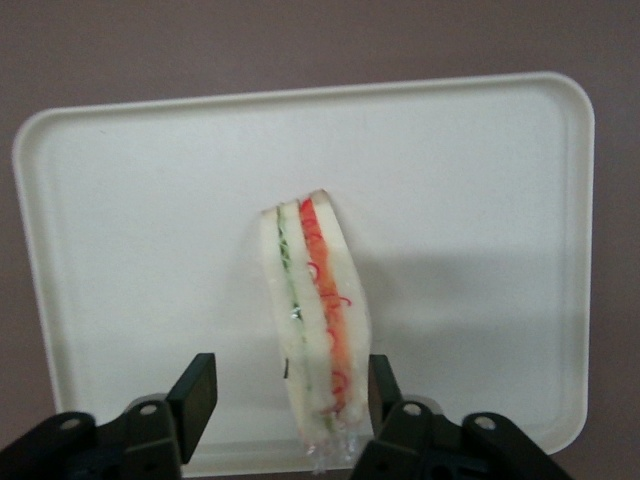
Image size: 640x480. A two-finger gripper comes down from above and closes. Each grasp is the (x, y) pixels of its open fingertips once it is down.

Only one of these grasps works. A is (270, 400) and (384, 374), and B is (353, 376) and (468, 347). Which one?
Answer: A

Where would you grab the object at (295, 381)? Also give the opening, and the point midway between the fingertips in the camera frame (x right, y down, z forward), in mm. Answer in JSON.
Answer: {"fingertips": [[262, 335], [385, 303]], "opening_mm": 73, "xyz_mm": [0, 42, 221]}

